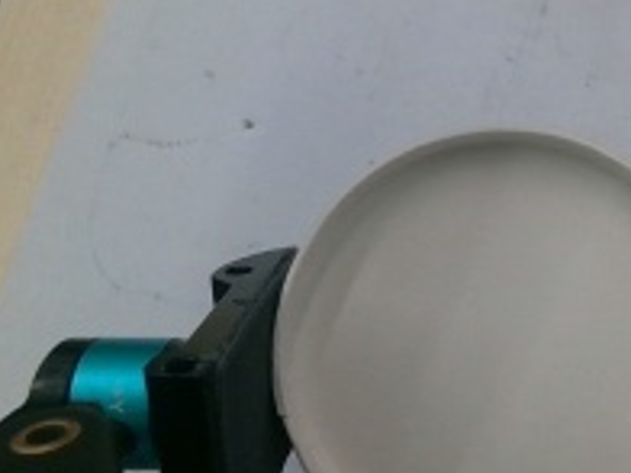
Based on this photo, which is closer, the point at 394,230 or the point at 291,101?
the point at 394,230

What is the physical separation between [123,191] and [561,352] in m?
0.301

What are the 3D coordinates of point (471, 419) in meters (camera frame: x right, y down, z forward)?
(0.019, 0.022, 0.080)

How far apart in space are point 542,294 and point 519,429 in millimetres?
16

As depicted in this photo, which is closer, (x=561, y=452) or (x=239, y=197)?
(x=561, y=452)

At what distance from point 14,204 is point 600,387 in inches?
13.87

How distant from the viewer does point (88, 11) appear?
1.274 feet

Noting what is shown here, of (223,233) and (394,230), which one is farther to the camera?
(223,233)

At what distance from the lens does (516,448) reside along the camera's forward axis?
7.8 centimetres

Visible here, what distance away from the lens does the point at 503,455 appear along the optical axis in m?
0.078

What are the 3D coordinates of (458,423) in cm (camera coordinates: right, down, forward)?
(1.7, 2.2, 8.0)

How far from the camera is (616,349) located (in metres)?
0.077

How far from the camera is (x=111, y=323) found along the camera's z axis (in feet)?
1.122

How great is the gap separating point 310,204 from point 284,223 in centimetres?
1.5

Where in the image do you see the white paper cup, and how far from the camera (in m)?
(503, 374), 0.080 m

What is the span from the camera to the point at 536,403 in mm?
78

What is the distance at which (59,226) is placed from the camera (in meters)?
0.358

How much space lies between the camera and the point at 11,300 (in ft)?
1.170
